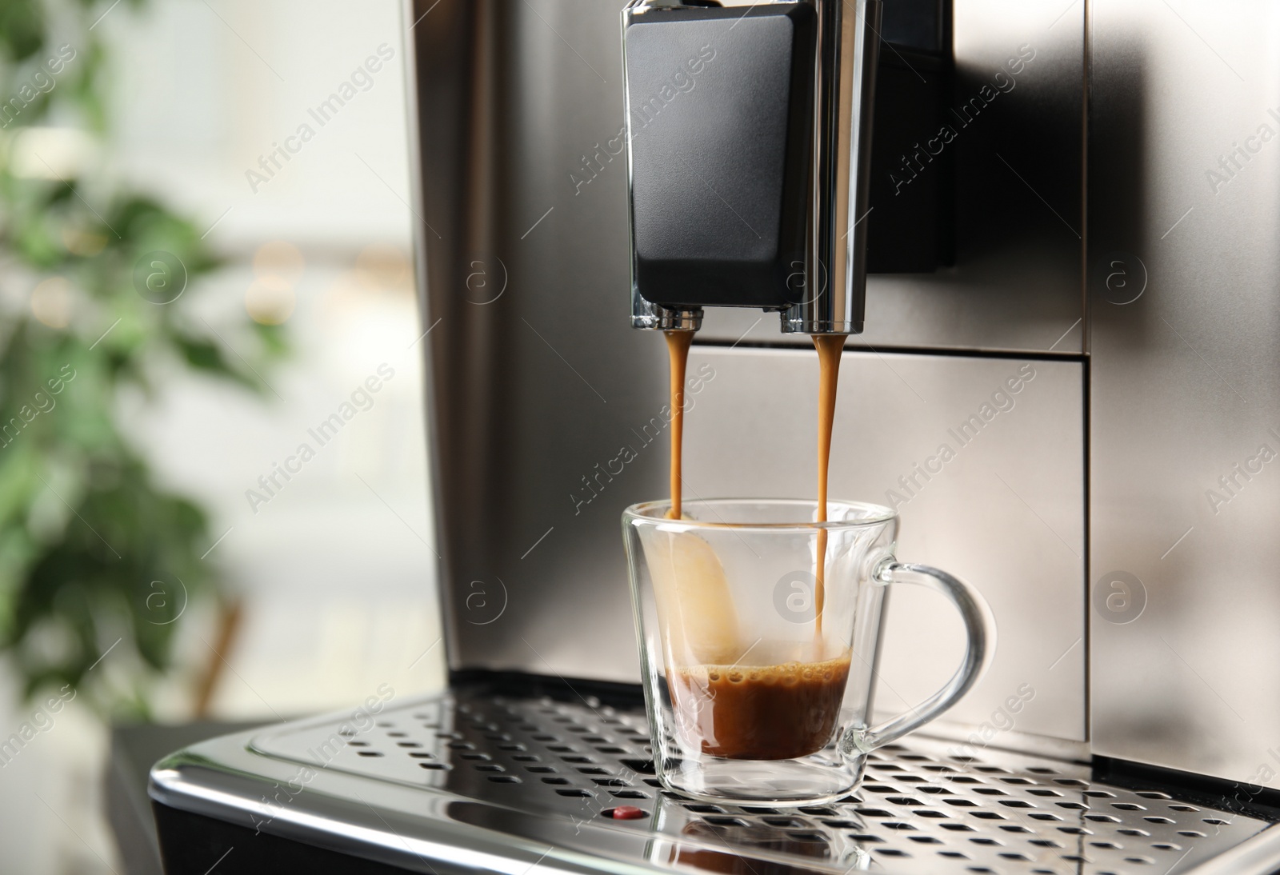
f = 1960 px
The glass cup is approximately 0.084 meters in width.
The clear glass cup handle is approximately 0.034 meters in width.
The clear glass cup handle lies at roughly 0.459 meters from the camera.
